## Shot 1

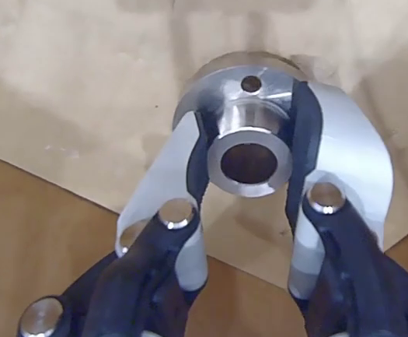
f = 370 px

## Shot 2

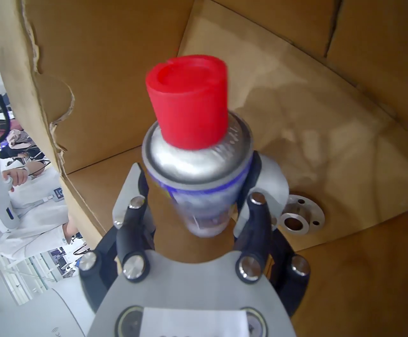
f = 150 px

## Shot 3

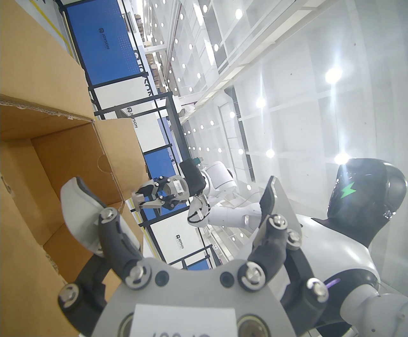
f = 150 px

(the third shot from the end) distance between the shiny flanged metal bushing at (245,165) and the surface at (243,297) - 10.0 centimetres.
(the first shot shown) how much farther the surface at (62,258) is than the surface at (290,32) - 4.8 centimetres.
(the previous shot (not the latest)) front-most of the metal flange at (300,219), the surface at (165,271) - The surface at (165,271).
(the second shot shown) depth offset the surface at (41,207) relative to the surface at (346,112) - 58.2 centimetres.
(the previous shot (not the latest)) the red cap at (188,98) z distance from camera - 5.5 centimetres.
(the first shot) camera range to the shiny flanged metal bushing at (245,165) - 12.1 centimetres.
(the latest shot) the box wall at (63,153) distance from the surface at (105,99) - 289.4 centimetres.
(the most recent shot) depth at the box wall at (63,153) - 36.4 centimetres.
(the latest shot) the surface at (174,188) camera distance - 39.1 centimetres.
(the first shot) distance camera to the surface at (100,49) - 13.5 centimetres.
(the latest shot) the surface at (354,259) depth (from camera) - 30.8 centimetres.
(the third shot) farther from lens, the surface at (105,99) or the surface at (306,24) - The surface at (306,24).
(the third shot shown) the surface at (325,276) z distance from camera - 30.3 centimetres.
